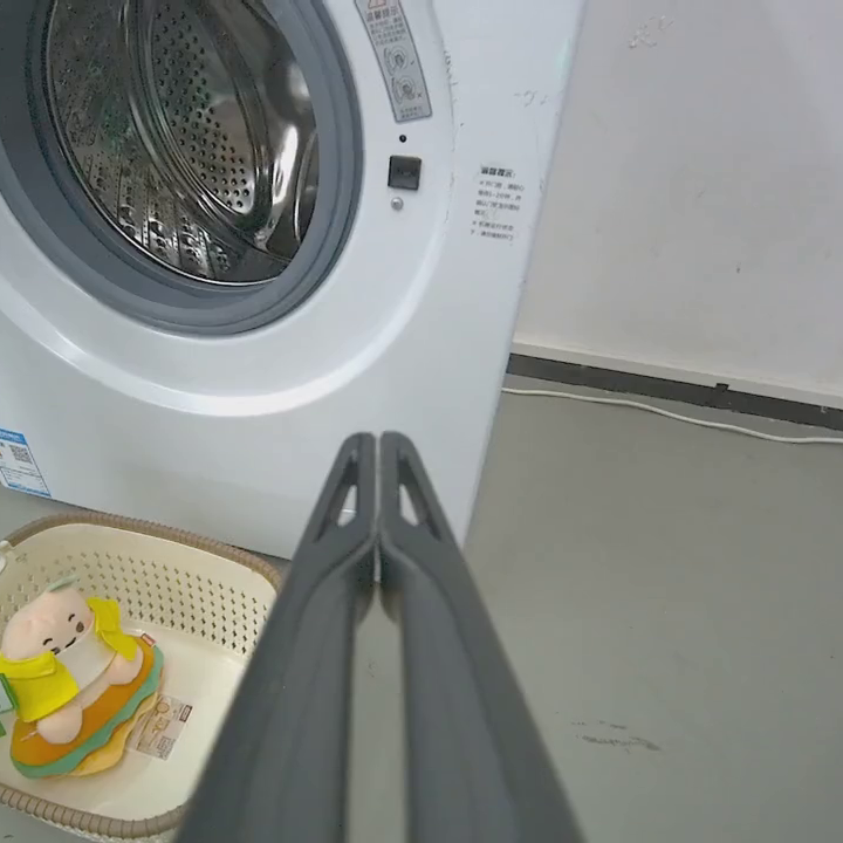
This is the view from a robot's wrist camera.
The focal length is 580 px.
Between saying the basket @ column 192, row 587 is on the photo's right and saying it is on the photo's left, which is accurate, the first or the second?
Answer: The second
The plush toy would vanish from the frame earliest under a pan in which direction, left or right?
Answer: Right
